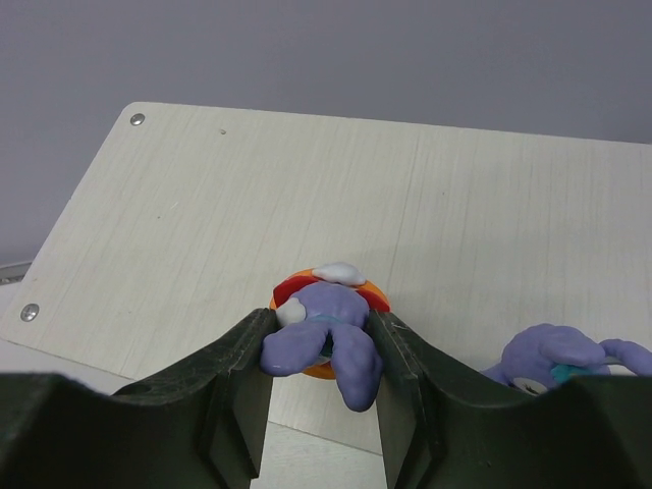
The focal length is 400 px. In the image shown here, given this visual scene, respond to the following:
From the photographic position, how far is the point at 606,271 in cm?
20.1

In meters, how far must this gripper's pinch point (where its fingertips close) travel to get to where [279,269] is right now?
0.09

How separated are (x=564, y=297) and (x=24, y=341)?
1.007 ft

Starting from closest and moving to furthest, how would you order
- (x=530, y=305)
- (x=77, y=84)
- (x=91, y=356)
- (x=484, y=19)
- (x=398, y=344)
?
(x=398, y=344) < (x=530, y=305) < (x=91, y=356) < (x=484, y=19) < (x=77, y=84)

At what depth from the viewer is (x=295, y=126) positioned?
0.898 feet

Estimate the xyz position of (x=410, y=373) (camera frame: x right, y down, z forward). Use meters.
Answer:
(0.017, 0.026, 0.079)

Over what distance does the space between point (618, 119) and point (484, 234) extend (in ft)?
0.86

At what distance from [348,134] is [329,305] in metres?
0.16

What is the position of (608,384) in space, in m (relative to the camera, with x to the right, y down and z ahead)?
(0.024, 0.012, 0.033)

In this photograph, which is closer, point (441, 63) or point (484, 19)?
point (484, 19)

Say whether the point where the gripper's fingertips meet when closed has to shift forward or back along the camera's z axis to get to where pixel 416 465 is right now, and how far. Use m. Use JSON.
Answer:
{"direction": "back", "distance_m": 0.081}

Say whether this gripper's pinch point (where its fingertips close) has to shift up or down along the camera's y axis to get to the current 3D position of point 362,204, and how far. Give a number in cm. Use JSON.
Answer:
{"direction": "up", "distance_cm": 4.2}

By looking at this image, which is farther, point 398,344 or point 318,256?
point 318,256

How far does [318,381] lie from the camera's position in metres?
0.20

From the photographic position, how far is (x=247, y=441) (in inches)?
3.42

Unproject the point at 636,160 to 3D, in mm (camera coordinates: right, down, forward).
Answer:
(176, -47, 223)

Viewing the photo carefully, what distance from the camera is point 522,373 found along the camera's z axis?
147mm

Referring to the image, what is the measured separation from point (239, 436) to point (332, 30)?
37.5 cm

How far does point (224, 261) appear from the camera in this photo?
0.24m

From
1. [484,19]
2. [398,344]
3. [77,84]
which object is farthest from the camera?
[77,84]

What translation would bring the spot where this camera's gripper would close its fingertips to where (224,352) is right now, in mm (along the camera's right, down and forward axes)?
(-20, 6, -58)

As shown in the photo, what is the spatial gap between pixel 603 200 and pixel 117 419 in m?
0.25

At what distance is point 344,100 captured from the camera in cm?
43.9

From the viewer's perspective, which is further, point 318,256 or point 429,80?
point 429,80

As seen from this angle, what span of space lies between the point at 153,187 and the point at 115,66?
0.627 ft

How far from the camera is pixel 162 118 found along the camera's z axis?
30.1cm

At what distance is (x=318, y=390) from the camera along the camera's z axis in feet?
0.66
